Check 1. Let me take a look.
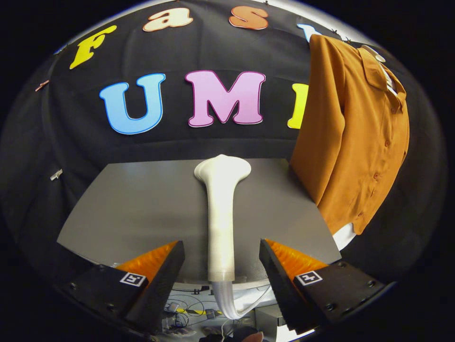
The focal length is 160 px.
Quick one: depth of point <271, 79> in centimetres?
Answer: It's 60.9 cm away.
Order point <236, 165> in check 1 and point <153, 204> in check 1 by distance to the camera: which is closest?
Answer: Point <153, 204> in check 1 is nearer.
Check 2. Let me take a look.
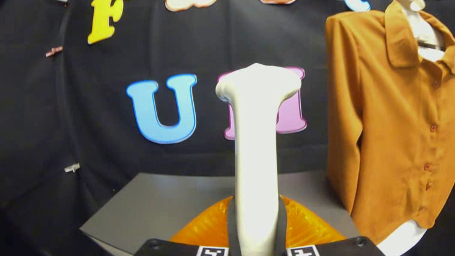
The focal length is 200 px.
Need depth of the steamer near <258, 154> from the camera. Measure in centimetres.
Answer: Somewhere near 13.0 cm.
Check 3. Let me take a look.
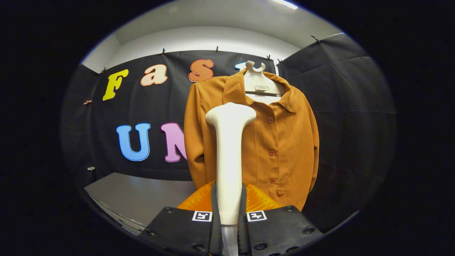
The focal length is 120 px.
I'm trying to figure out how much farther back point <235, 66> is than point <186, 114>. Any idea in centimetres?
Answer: About 60.7 cm.
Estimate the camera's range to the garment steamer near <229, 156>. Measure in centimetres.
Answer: The garment steamer near <229, 156> sits about 12.9 cm away.
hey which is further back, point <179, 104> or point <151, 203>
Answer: Farther: point <179, 104>
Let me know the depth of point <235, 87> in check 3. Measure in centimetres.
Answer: Roughly 28.2 cm from the viewpoint.
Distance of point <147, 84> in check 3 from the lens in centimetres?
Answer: About 66.4 cm from the camera.
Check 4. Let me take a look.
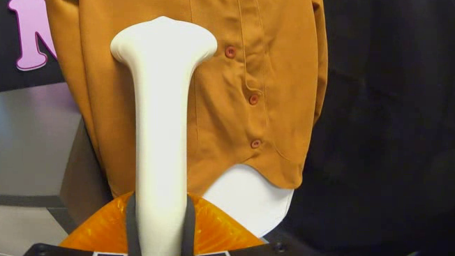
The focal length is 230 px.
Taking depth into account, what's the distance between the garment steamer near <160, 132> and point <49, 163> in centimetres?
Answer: They're about 10.9 cm apart.
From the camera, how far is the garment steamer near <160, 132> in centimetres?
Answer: I'd estimate 12.7 cm.
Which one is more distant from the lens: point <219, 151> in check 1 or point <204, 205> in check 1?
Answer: I'd go with point <219, 151> in check 1.
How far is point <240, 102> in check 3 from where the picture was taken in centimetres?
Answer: Approximately 28.1 cm.
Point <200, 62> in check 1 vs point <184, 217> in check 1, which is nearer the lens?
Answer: It's point <184, 217> in check 1.
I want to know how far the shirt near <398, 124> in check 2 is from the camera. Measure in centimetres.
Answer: About 24.5 cm.
